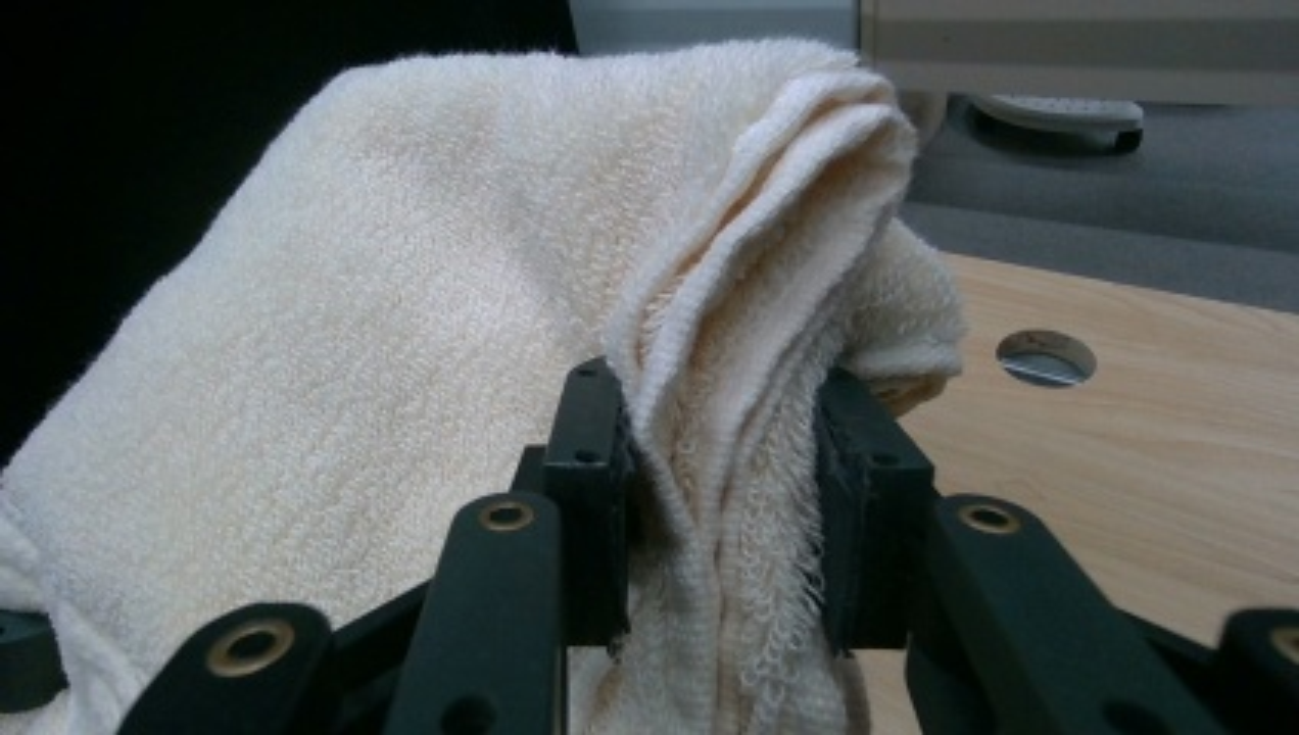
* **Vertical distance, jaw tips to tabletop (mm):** 192
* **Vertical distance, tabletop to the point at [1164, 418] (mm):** 0
